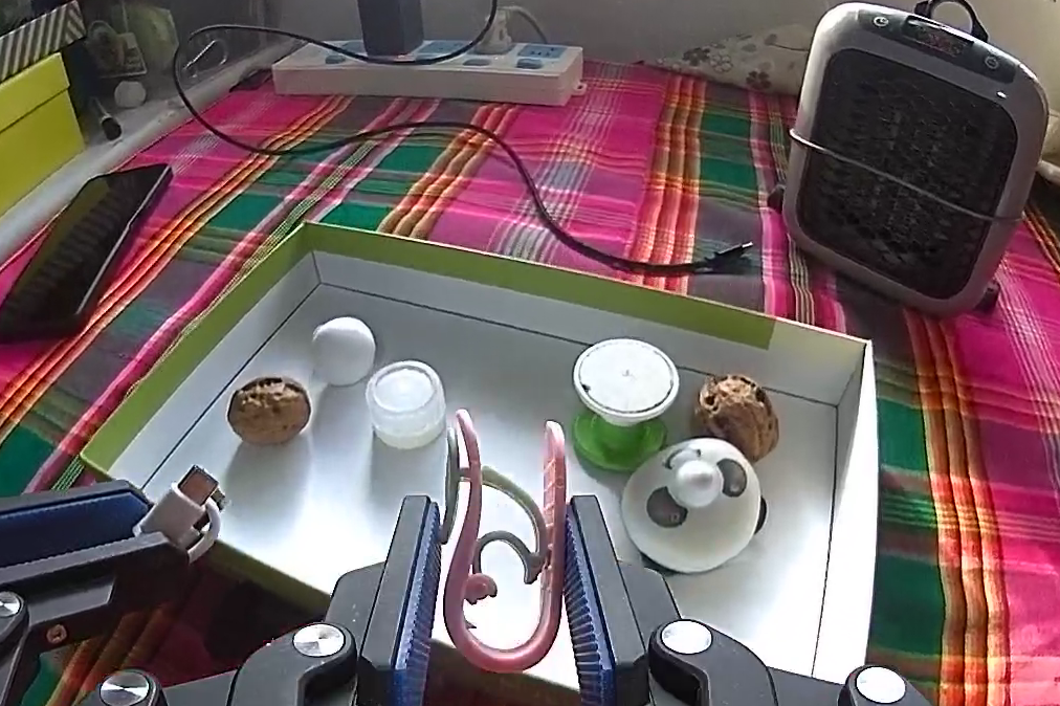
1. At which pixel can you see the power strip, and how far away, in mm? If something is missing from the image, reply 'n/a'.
(x=431, y=71), 452 millimeters
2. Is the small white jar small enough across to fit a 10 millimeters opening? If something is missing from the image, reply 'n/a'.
No.
